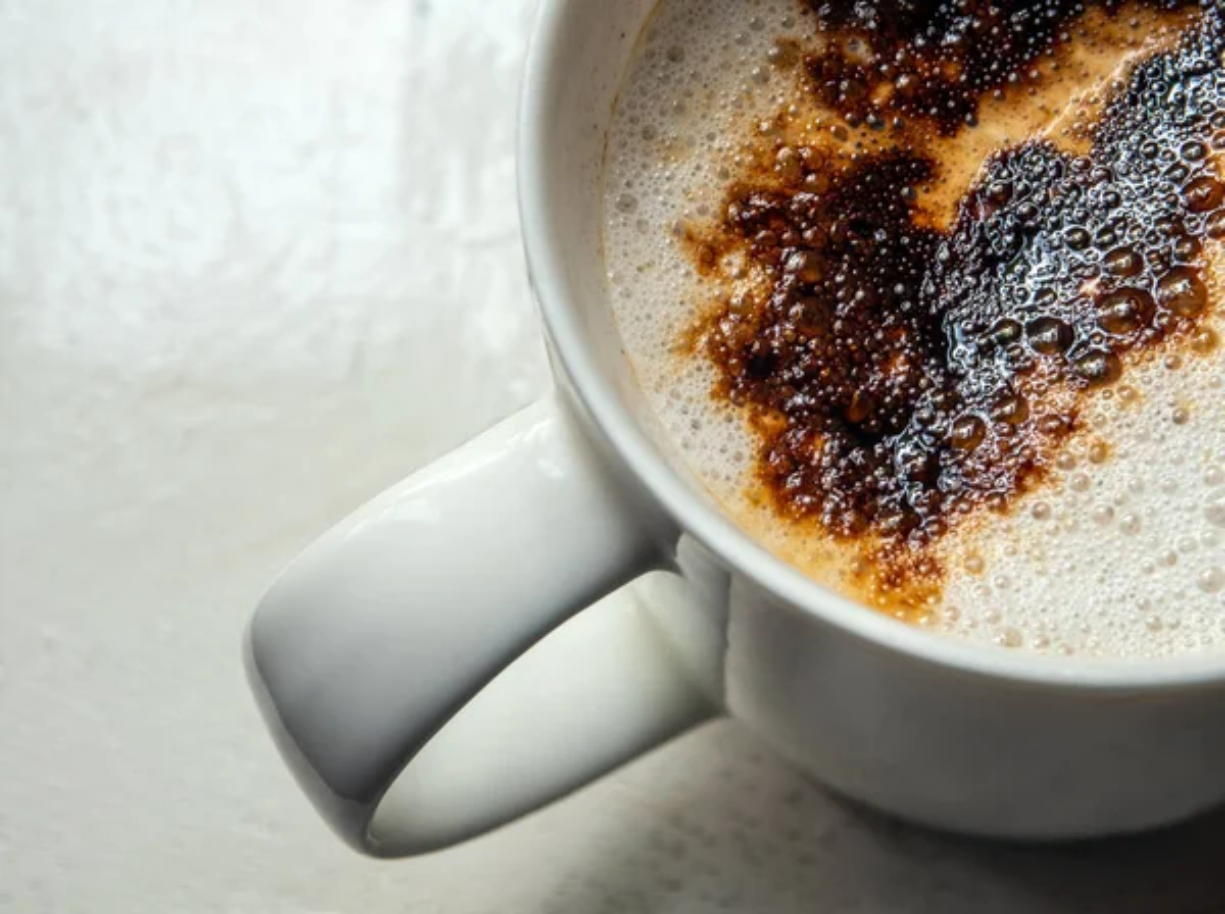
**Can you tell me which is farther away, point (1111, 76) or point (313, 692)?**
point (1111, 76)

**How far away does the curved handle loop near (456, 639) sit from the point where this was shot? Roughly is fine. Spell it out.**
two hundred thirty-four millimetres

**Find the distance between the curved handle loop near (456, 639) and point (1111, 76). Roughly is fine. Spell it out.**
one hundred three millimetres

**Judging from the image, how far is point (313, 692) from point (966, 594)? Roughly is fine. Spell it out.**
sixty-seven millimetres

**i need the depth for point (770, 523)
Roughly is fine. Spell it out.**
two hundred fifty-nine millimetres

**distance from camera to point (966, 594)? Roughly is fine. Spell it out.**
two hundred fifty-two millimetres

